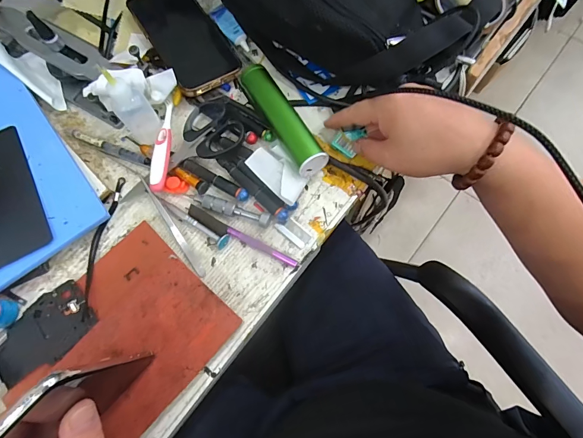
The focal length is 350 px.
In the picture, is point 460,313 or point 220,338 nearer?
point 220,338

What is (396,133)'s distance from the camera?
0.316m

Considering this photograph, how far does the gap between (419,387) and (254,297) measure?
0.684 feet

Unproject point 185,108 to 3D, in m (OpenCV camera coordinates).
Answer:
(-0.130, -0.135, 0.426)

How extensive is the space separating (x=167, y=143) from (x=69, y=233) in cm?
13.7

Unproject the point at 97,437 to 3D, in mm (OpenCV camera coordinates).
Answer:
(-127, 142, 226)

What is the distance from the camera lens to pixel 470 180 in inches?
11.85

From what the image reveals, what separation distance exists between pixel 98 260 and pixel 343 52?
1.157 ft

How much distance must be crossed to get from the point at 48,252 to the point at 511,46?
4.904ft

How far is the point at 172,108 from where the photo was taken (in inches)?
16.24

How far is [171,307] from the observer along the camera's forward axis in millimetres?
320

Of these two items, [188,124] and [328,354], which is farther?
[328,354]

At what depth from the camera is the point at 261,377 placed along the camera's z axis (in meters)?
0.577

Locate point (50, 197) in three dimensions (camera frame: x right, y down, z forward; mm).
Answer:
(-256, -23, 366)

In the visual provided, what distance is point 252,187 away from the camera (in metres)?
0.379

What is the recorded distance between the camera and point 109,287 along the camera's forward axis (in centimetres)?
35.3

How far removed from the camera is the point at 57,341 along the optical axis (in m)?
0.336

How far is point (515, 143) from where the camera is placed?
0.936ft

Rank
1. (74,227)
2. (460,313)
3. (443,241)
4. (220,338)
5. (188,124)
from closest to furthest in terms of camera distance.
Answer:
(220,338), (74,227), (188,124), (460,313), (443,241)

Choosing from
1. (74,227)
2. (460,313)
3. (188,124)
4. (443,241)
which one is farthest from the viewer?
(443,241)

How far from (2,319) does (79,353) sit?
10.0cm

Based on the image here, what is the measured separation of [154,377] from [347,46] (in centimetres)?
38.8

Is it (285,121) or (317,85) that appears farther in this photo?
(317,85)
